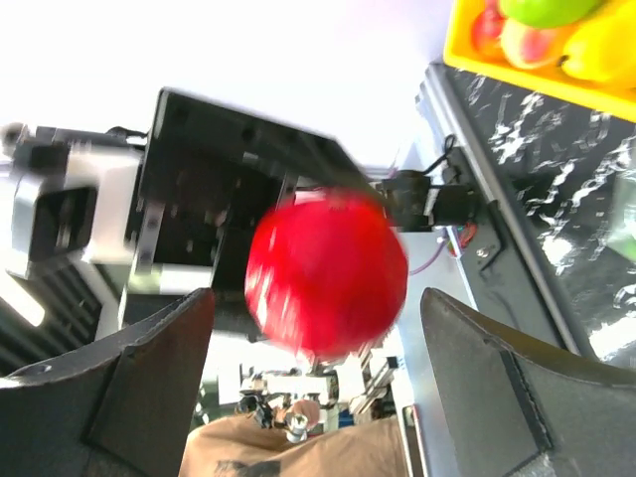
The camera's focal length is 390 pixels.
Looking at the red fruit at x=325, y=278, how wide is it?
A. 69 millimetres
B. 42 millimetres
A
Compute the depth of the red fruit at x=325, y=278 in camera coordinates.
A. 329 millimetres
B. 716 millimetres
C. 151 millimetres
C
